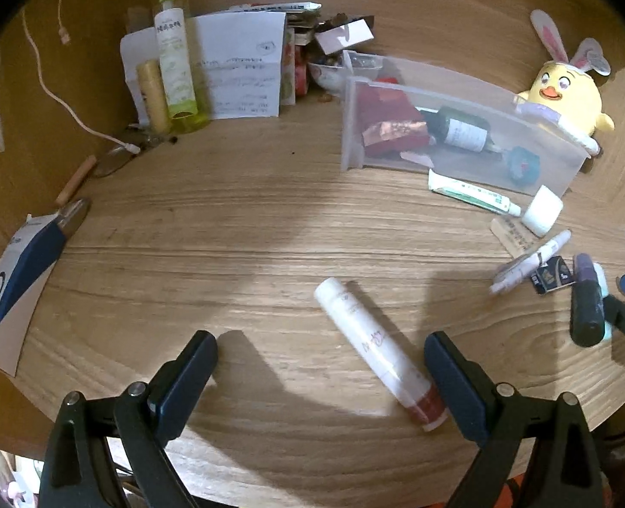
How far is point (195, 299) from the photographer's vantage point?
0.132 metres

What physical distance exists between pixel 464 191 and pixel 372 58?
203 millimetres

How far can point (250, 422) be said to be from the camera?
9.4cm

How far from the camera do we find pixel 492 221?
17.1 cm

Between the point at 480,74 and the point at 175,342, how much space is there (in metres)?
0.554

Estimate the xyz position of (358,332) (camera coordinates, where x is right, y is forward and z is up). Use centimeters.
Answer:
(1.9, 10.5, -3.3)

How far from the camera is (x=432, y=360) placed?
0.321 feet

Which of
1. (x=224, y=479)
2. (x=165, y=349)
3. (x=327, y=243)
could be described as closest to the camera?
(x=224, y=479)

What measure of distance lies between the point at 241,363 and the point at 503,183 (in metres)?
0.257

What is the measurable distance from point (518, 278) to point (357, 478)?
0.134m

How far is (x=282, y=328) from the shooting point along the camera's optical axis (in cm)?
12.3

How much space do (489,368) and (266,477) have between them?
0.387 feet

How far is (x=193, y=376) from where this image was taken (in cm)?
8.3

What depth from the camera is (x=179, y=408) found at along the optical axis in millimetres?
69

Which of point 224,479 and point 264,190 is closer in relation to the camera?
point 224,479

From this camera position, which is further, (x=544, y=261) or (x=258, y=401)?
(x=544, y=261)

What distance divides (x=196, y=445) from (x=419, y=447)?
97 mm

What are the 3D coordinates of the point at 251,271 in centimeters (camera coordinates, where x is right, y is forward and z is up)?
(-3.4, 14.4, -1.0)

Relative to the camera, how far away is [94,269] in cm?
14.5

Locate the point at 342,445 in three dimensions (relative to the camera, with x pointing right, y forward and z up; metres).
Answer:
(0.012, 0.088, -0.079)

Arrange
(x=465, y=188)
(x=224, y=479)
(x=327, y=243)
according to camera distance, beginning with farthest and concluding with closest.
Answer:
(x=465, y=188) > (x=327, y=243) > (x=224, y=479)

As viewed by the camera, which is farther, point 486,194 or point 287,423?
point 486,194

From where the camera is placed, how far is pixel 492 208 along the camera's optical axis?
6.79 inches
